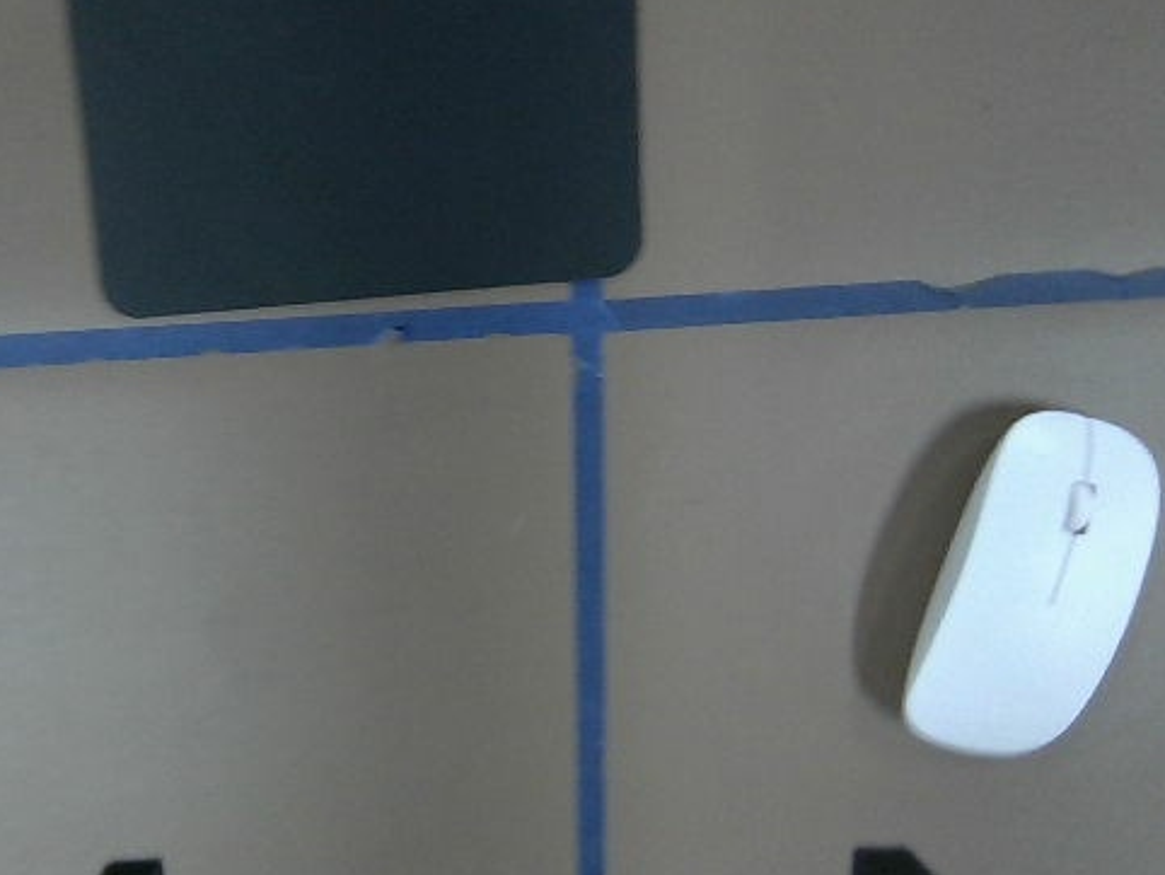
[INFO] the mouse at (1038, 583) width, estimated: 5.9 centimeters
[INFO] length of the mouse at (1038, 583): 11.3 centimeters
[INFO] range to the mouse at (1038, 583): 34.1 centimeters
